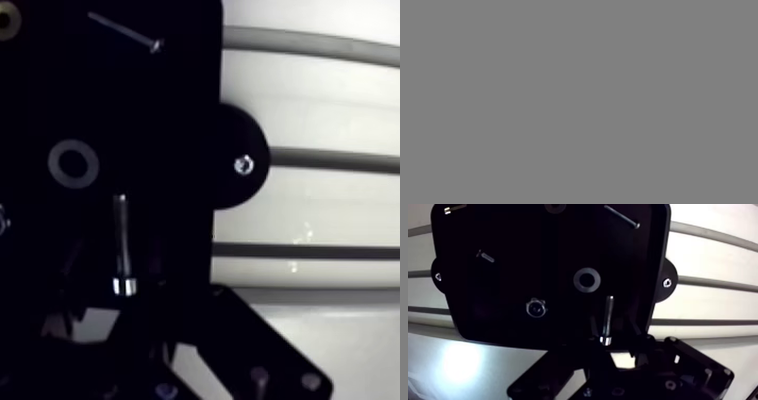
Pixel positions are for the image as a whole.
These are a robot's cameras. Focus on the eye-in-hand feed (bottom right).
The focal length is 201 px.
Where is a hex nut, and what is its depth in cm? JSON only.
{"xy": [536, 307], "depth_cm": 17.9}
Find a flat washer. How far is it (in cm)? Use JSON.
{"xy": [586, 279], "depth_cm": 17.0}
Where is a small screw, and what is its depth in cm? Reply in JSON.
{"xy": [485, 255], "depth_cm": 15.7}
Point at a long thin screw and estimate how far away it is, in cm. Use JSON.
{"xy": [622, 215], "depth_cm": 14.1}
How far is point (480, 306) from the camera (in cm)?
18.0
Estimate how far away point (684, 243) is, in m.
0.156
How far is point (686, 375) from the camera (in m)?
0.111
